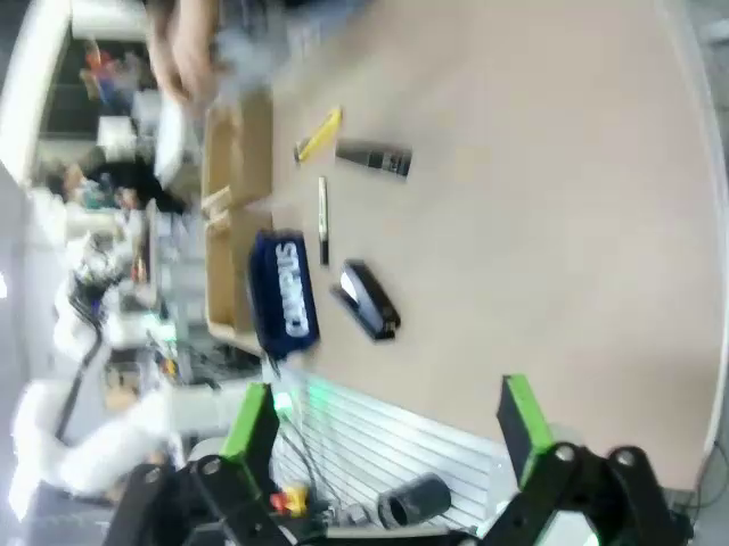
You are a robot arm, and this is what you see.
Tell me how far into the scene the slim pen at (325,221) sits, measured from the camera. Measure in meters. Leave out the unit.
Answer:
0.625
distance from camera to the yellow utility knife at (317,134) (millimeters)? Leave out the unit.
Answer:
634
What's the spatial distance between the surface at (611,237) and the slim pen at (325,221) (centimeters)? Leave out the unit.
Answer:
42.8
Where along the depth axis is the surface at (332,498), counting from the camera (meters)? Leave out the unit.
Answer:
0.898
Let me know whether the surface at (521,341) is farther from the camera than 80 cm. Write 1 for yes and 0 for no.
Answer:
0
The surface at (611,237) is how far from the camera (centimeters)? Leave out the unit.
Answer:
28.9
